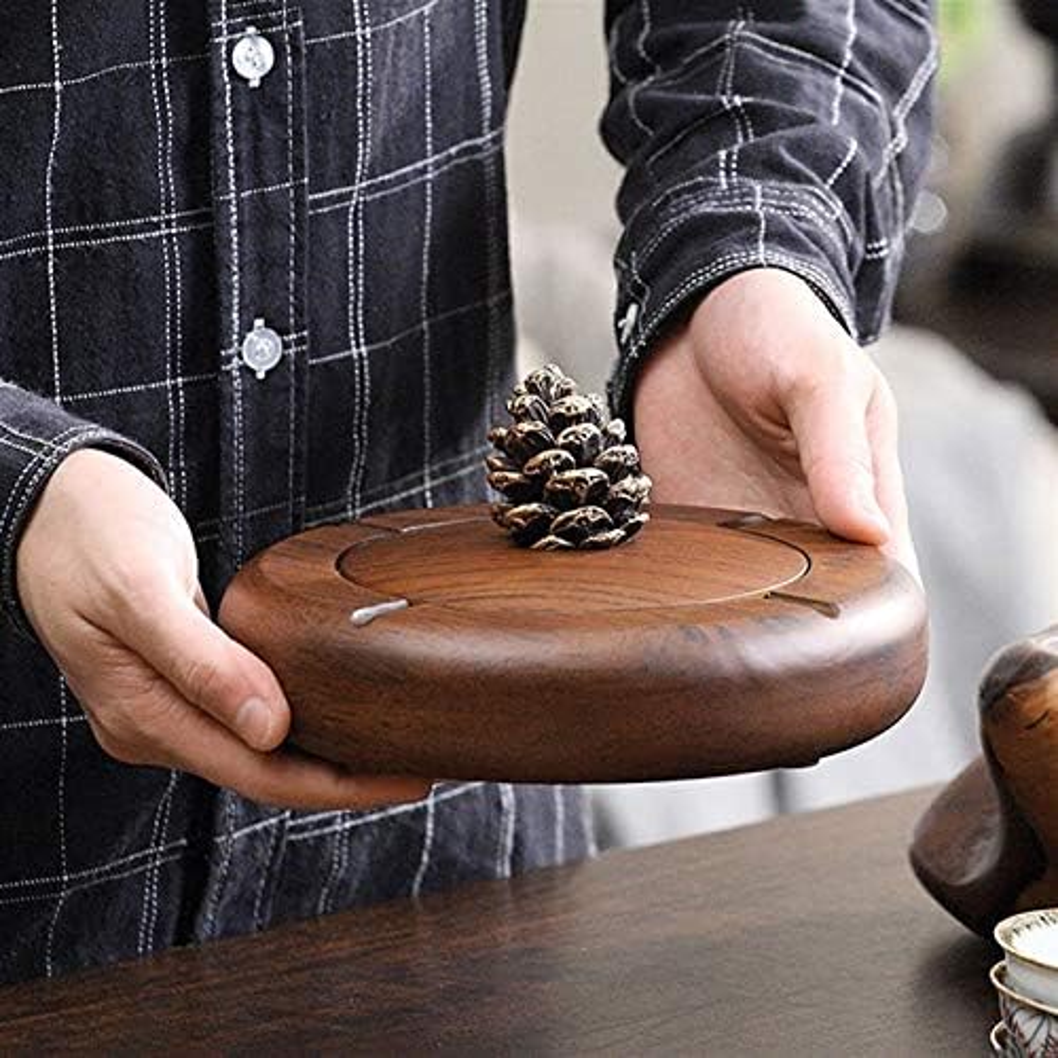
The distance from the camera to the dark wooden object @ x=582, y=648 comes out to 1.14m.
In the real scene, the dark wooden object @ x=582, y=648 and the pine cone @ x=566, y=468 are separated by 0.13m, point to point.
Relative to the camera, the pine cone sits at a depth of 1.26m.
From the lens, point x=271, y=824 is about 1.46m away.
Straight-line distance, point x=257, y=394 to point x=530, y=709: 0.30m.
